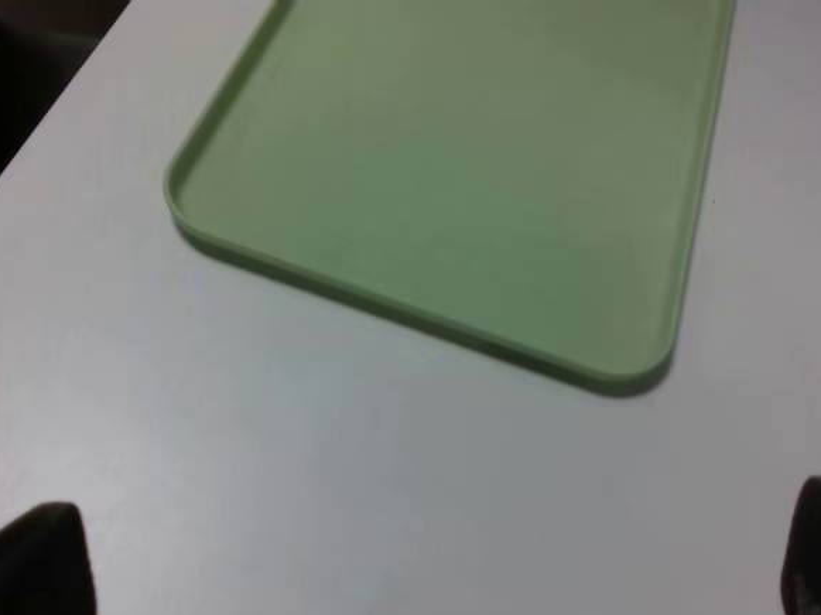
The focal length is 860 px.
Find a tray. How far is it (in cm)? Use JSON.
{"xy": [469, 157], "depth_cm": 46.3}
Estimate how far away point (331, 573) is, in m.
0.34
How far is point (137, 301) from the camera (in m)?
0.40
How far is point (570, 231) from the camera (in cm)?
44.5
